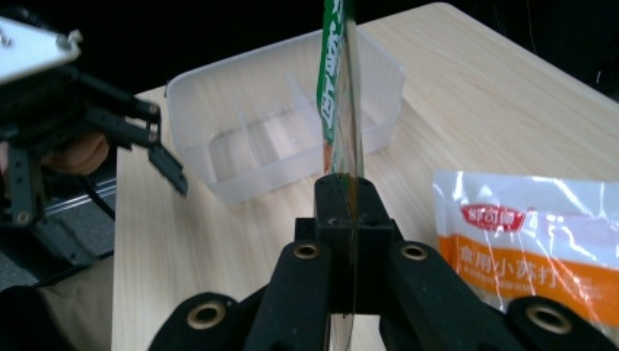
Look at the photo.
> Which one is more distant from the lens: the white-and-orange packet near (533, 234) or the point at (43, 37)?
the white-and-orange packet near (533, 234)
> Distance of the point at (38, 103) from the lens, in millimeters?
198 millimeters
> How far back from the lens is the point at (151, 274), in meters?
0.314 meters
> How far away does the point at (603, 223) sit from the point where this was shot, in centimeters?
22.1 centimeters
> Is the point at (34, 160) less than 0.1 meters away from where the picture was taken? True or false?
false
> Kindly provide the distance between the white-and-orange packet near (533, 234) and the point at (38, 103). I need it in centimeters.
35.5 centimeters
